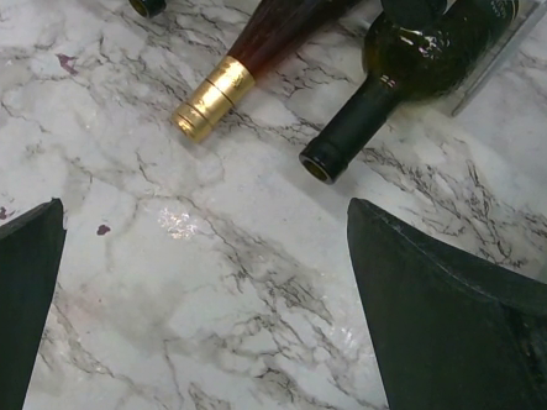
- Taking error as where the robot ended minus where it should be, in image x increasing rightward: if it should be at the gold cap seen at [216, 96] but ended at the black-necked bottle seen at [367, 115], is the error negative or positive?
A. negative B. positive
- B.
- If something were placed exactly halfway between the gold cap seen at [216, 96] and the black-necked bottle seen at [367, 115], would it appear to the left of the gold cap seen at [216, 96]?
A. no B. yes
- A.
